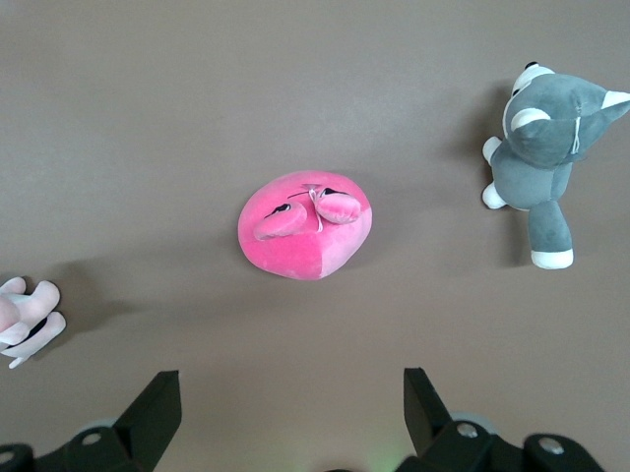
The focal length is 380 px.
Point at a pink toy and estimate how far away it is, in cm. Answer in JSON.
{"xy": [305, 223], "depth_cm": 45.0}
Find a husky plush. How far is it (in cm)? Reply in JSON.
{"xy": [556, 113], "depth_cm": 44.3}
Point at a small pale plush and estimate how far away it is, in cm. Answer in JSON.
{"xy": [30, 322], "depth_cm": 55.5}
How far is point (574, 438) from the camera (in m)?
0.684
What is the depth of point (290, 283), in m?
0.627
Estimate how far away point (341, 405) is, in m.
0.665
